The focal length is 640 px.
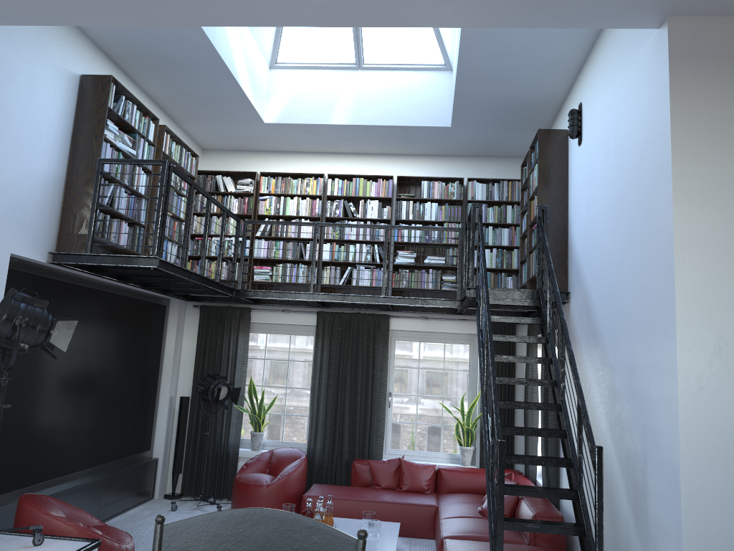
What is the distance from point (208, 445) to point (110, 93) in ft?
13.3

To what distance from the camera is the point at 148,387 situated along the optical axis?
7.59 meters

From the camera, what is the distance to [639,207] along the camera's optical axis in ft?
13.3

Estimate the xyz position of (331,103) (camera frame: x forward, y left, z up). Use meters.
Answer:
(7.60, 0.42, 1.75)

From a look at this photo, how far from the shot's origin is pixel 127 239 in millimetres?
6146

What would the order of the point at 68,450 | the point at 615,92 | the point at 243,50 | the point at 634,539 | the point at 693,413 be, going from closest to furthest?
the point at 693,413
the point at 634,539
the point at 615,92
the point at 68,450
the point at 243,50

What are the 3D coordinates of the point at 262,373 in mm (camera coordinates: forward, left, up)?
(8283, 1360, -1608)

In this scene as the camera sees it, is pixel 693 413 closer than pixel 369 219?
Yes

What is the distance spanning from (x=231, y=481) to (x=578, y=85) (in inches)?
236

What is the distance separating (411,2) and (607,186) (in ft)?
7.03

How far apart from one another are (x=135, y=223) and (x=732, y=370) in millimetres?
5260

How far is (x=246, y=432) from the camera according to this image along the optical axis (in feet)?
26.8

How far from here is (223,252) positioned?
819 cm

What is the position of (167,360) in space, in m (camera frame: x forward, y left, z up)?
(8.02, 2.52, -1.39)

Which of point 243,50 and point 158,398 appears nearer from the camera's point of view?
point 243,50

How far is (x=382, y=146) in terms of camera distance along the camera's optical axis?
823 centimetres

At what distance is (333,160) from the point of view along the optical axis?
8.57 m

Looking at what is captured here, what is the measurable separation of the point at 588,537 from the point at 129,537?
3.23 meters

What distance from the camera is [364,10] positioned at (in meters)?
3.80

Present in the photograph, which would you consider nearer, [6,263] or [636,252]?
[636,252]

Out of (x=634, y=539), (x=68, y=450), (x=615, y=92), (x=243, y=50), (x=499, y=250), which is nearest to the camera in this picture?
(x=634, y=539)

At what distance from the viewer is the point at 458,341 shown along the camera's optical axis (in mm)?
8099

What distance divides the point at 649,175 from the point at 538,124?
346cm
